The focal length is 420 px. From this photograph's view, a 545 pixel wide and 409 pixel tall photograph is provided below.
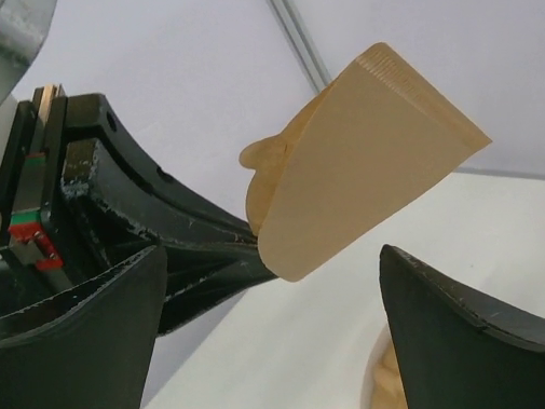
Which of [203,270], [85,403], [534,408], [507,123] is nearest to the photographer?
[534,408]

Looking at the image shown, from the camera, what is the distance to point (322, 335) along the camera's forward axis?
615 mm

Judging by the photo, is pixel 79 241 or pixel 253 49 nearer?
pixel 79 241

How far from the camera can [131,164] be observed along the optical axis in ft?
0.510

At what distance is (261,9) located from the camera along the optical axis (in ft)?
2.481

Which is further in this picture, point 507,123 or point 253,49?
point 253,49

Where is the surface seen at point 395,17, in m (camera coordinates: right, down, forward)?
(0.184, -0.279, 0.629)

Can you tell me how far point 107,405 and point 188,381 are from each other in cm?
64.4

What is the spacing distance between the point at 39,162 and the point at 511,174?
2.368ft

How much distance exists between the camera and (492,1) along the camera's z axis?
20.33 inches

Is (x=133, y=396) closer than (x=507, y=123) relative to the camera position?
Yes

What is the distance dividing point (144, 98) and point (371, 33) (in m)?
0.379

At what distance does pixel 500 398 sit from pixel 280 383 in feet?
1.847

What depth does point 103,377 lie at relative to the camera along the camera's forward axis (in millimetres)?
96

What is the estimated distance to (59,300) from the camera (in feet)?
0.317

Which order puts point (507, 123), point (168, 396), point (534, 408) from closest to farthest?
1. point (534, 408)
2. point (507, 123)
3. point (168, 396)

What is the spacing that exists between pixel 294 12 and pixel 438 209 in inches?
16.99

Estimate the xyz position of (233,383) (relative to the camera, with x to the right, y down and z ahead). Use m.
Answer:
(-0.059, 0.270, 0.632)

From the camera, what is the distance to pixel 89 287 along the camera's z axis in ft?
0.343

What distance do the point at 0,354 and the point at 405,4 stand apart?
663 mm

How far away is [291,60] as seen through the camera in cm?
81.1

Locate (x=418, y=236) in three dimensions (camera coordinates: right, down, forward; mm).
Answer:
(230, 51, 664)

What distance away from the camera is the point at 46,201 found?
0.382 ft
